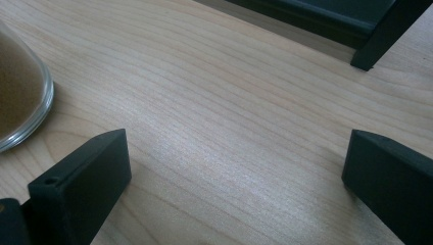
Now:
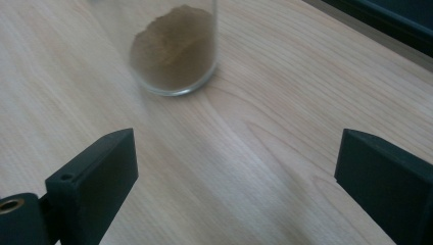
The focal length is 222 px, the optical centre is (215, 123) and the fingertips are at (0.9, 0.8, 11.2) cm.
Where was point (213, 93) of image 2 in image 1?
[57, 140]
